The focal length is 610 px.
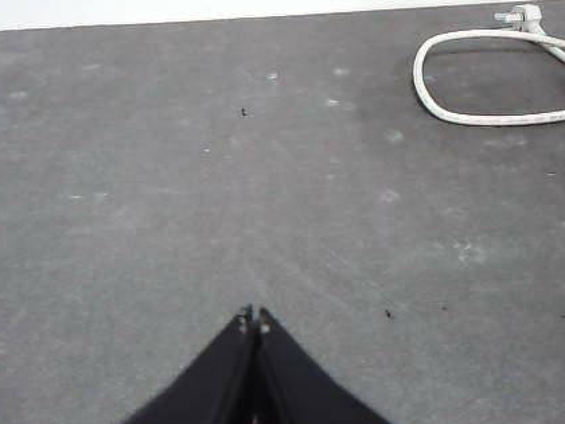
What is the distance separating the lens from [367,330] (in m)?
0.300

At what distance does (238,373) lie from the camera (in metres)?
0.102

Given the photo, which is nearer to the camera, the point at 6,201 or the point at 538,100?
the point at 6,201

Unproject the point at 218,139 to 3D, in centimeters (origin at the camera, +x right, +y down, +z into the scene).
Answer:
(-5.0, -5.7, 47.7)

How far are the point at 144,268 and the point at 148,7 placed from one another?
1.599 ft

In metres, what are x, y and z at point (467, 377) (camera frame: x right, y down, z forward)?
(0.081, 0.073, 0.275)

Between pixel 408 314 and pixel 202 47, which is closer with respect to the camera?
pixel 408 314

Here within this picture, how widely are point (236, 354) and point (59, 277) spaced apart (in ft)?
0.855

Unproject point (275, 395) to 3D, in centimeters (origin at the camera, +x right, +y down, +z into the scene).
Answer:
(-0.1, 2.8, 9.4)

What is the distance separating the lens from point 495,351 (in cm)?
28.7

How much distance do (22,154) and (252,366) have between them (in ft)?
1.351

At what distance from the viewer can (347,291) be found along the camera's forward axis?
32.3cm

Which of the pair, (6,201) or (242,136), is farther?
(242,136)

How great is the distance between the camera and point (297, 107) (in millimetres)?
521

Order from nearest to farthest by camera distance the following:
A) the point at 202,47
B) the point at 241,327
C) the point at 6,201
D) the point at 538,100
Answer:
the point at 241,327 < the point at 6,201 < the point at 538,100 < the point at 202,47

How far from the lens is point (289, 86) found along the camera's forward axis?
55.9 cm

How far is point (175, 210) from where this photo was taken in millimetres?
393

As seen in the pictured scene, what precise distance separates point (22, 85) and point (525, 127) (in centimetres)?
45.7

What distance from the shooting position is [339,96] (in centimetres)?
53.7

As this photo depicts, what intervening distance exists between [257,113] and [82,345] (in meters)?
0.274

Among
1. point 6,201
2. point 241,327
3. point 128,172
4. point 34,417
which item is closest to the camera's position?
point 241,327

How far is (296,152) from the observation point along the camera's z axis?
453mm

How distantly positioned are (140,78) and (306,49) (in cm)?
17.7
